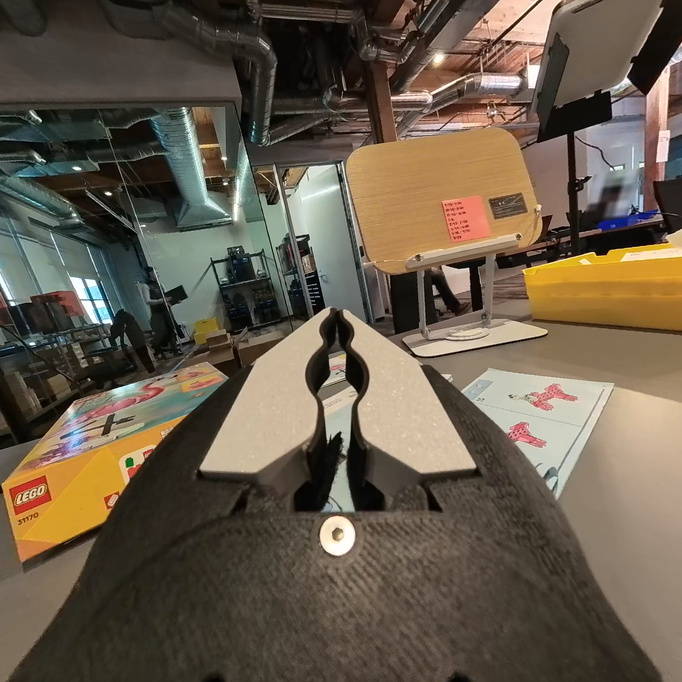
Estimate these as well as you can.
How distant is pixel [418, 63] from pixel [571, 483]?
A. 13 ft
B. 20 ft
A.
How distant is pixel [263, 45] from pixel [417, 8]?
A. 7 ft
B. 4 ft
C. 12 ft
B.
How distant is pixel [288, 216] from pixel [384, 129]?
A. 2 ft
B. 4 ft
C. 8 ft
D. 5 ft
D.
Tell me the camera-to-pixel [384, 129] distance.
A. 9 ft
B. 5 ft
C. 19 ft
A.
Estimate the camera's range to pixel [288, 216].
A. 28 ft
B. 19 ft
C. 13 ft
C.
